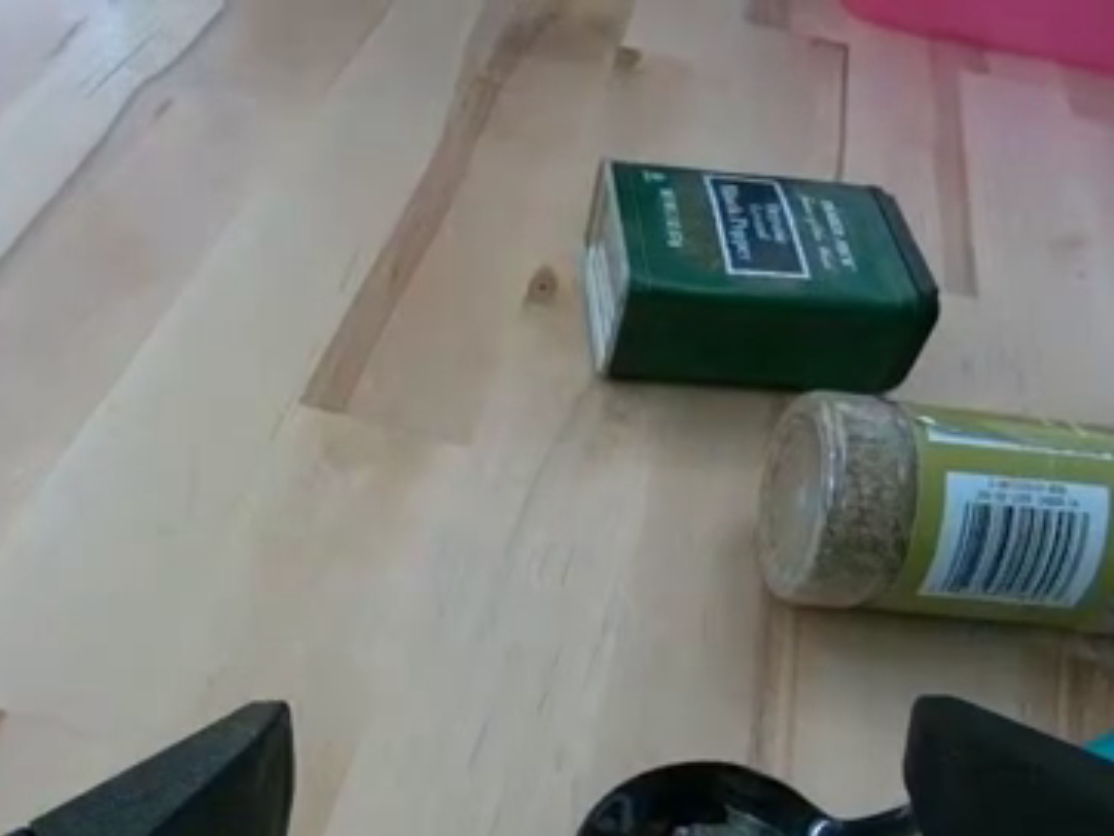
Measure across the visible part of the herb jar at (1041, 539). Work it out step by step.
Physical size ≈ 4.0 cm
Opposite edges: (1032, 621), (1054, 424)
Apparent size = √((1054 − 1032)² + (621 − 424)²) = 198 px
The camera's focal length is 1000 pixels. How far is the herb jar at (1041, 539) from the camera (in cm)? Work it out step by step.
Distance from the camera = focal length × physical size / apparent size = 1000 × 4.0 / 198 = 20.2 cm
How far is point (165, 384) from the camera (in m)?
0.24
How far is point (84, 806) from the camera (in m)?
0.08
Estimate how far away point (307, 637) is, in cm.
20.6
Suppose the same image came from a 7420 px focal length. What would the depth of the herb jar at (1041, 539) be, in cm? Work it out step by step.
Distance from the camera = focal length × physical size / apparent size = 7420 × 4.0 / 198 = 149.9 cm
